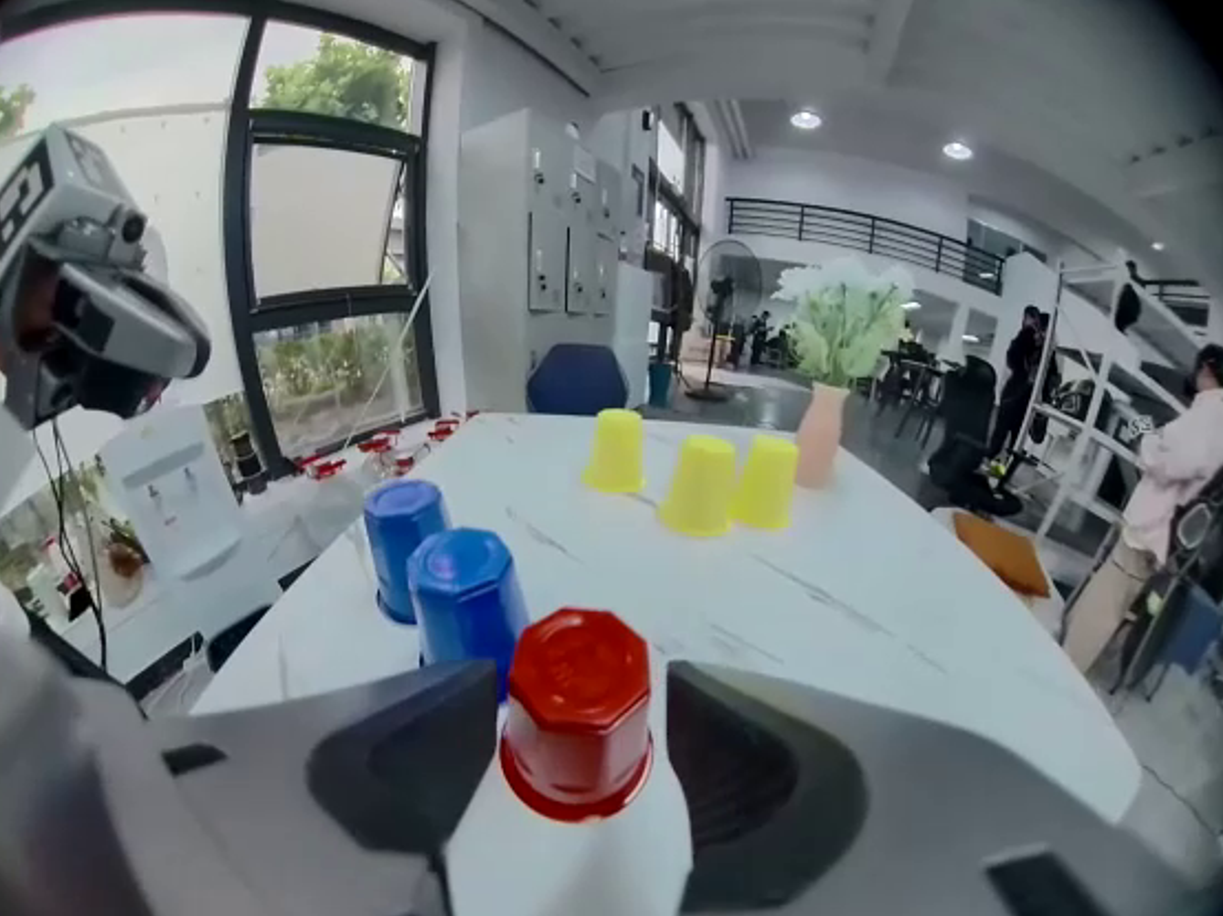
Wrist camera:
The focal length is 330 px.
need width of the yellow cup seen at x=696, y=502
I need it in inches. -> 2.0 in.
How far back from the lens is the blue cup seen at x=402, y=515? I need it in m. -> 0.177 m.
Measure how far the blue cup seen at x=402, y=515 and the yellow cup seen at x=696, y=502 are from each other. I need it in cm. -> 23.6 cm.
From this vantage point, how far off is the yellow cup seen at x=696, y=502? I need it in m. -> 0.290 m.
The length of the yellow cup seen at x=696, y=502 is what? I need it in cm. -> 8.8 cm.
